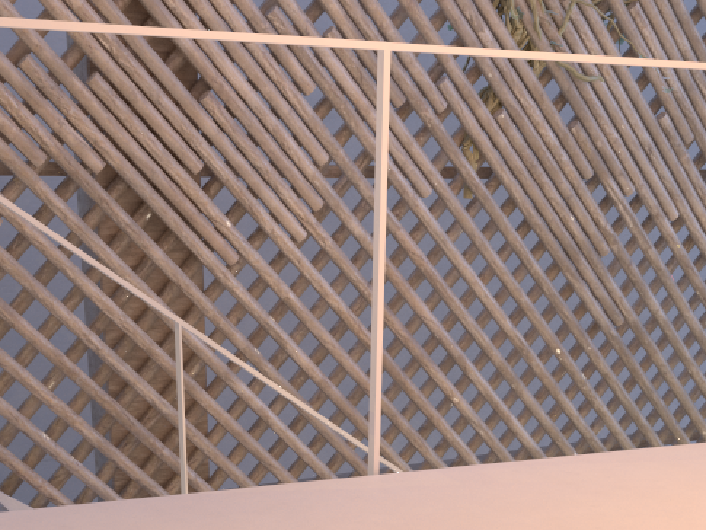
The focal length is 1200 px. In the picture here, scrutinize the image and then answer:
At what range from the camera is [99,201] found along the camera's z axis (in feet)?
8.84

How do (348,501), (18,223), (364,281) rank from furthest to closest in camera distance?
1. (364,281)
2. (18,223)
3. (348,501)

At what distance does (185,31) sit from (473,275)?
1.93m

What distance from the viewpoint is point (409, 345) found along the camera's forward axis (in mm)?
3131

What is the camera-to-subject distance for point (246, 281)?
4487mm

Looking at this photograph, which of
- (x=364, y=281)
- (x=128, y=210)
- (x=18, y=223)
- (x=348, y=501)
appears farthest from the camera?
(x=364, y=281)

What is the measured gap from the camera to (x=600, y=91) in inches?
132

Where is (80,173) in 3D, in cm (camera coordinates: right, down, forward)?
(-56, -17, 267)

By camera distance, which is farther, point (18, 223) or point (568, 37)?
point (568, 37)

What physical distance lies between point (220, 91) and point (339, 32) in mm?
358

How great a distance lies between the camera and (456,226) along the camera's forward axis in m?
3.24

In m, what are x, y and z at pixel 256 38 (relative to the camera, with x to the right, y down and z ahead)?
(-0.10, -0.22, 1.39)

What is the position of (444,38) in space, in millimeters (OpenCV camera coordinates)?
(333, -760, 4712)

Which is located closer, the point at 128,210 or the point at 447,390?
the point at 128,210

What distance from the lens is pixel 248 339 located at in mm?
2976

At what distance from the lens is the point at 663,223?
352cm

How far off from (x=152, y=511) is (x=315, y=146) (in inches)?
67.3

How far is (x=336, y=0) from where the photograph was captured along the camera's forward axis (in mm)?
2943

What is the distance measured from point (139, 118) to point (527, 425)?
2703 mm

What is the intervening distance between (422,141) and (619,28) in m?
0.67

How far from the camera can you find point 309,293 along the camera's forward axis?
4.59m

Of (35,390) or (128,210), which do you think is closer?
(35,390)

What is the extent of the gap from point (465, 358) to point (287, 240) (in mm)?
608
